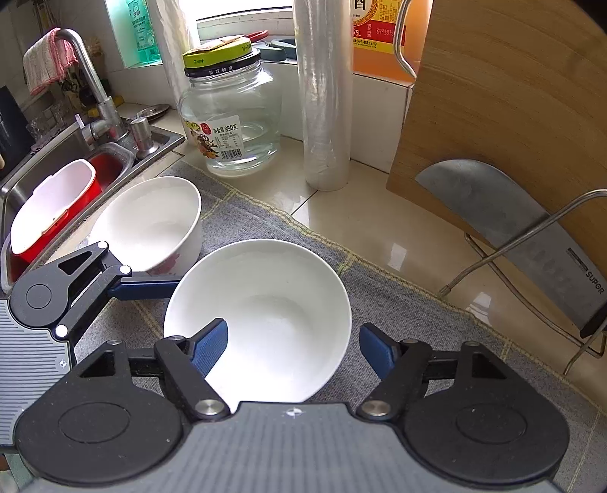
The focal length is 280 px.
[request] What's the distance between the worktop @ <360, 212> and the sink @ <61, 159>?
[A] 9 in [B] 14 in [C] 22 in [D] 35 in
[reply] D
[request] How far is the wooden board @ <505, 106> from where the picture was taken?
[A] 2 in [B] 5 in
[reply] B
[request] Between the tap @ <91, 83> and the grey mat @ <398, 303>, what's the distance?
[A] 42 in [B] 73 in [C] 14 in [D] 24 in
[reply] D
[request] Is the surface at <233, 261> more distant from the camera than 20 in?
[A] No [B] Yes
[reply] A
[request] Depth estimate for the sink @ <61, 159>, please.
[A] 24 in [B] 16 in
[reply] A
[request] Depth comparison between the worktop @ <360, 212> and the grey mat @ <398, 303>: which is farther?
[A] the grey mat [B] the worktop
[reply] B
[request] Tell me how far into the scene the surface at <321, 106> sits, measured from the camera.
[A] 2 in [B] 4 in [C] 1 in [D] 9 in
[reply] D
